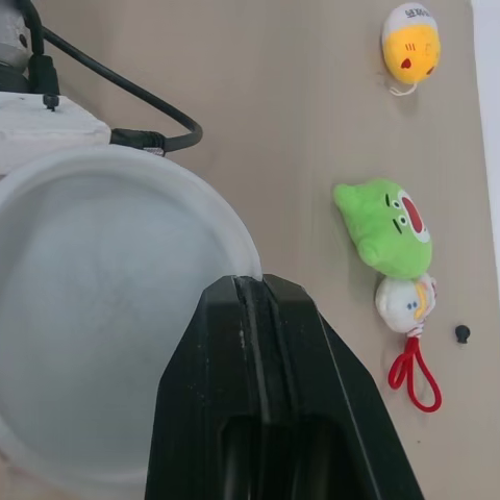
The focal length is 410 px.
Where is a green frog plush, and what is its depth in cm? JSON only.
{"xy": [385, 223], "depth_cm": 35.4}
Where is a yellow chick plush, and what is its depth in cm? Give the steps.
Pixel: (410, 43)
Edges: (383, 52), (440, 43)
Size in the image = sqrt((440 - 383)^2 + (52 - 43)^2) = 58 px
Actual size: about 6.2 cm
Distance = focal length * actual size / size in the image = 410 * 6.2 / 58 = 43.8 cm
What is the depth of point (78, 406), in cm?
9.3
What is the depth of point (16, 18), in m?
0.179
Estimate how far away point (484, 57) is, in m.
0.663
